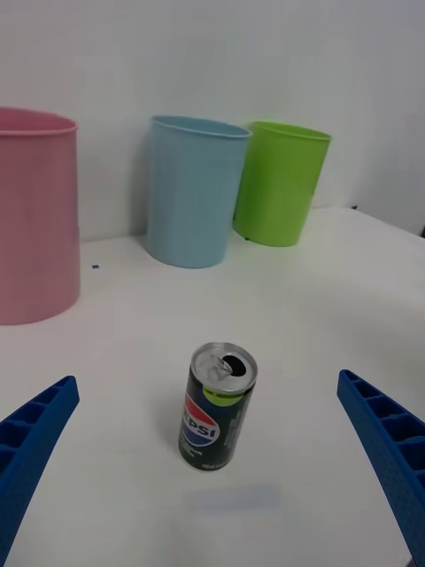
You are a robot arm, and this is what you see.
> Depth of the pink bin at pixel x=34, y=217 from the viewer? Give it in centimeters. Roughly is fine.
37
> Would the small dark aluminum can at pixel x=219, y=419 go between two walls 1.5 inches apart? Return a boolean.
False
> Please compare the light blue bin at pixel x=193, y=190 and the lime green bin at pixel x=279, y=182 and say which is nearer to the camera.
light blue bin
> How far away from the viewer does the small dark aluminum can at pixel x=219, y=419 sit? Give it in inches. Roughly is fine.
10
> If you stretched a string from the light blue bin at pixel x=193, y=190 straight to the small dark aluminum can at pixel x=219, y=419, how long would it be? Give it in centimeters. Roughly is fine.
37
